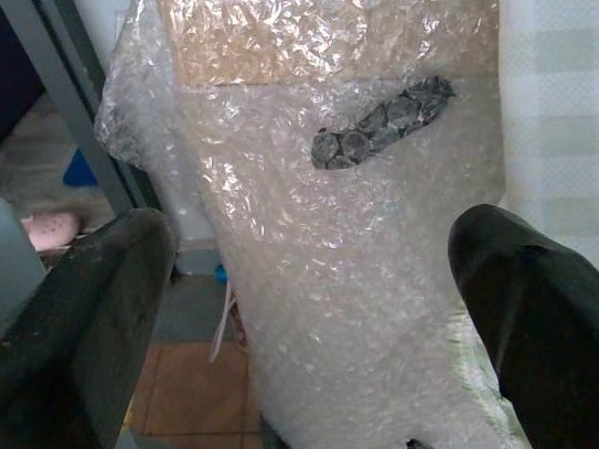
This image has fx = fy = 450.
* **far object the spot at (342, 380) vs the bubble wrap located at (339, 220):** spot at (342, 380)
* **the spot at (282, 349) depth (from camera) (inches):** 10
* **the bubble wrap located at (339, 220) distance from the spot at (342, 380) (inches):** 4
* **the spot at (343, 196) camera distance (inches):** 7
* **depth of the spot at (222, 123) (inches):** 7
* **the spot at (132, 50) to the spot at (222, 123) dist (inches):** 2
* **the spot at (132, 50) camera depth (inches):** 7
